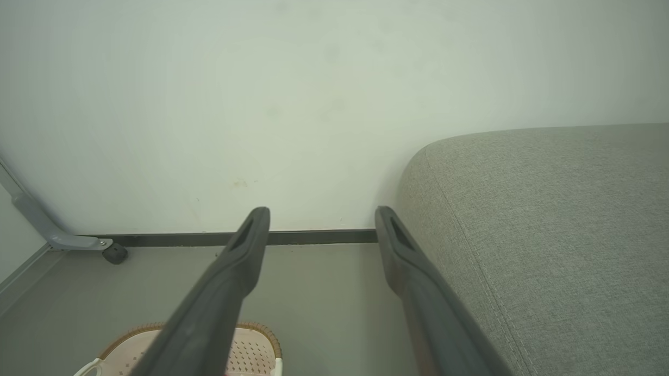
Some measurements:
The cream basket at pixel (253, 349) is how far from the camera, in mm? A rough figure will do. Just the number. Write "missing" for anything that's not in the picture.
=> 425
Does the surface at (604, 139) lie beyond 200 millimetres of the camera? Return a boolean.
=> true
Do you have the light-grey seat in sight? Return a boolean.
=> true
